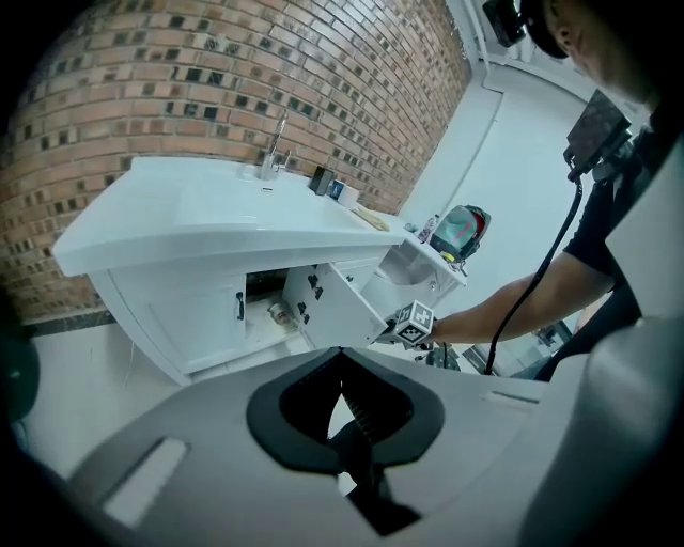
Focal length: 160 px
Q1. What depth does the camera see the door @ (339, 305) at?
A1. Approximately 55.0 centimeters.

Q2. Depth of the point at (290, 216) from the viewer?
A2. Approximately 50.1 centimeters.

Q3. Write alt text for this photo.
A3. A person reaches toward the open door of a white sink cabinet beside a brick wall.

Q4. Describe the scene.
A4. A white sink cabinet stands against a brick wall, with one of its doors open and a container inside. A person on the right reaches toward the open door, wearing or holding a device with a black-and-white patterned marker. Part of the gripper fills the bottom of the view.

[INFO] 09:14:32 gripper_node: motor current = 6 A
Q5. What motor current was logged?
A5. The logged motor current was 6 A.

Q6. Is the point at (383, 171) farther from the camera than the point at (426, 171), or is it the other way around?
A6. The point at (426, 171).

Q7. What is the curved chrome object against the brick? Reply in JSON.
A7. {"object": "faucet"}

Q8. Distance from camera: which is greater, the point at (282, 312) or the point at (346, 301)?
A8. The point at (282, 312).

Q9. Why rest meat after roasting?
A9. To help it keep its juices

